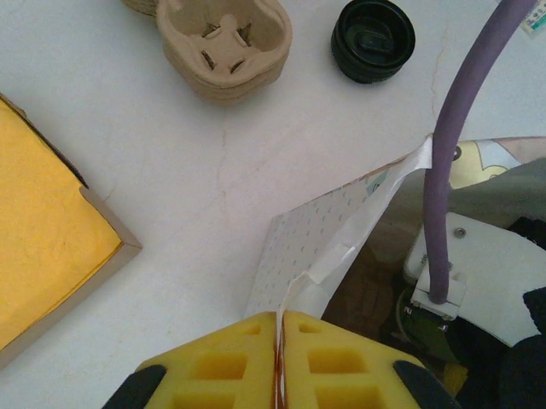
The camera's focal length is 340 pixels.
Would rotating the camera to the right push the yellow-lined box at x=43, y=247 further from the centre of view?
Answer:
Yes.
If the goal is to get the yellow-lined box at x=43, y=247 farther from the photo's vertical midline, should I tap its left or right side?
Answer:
Right.
